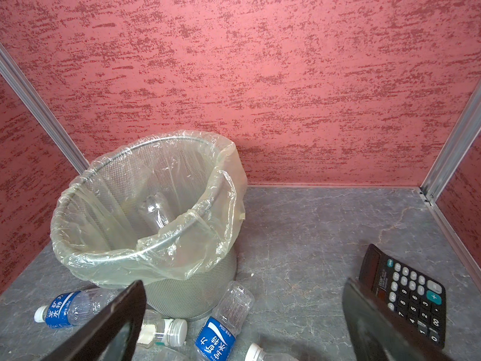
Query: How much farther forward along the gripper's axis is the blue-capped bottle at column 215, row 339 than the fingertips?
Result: 13.0 cm
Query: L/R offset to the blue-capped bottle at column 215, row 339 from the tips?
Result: 4.1 cm to the left
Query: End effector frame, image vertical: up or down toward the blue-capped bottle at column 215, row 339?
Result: Down
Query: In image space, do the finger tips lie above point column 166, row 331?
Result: Yes
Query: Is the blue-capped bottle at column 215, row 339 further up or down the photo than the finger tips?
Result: Down
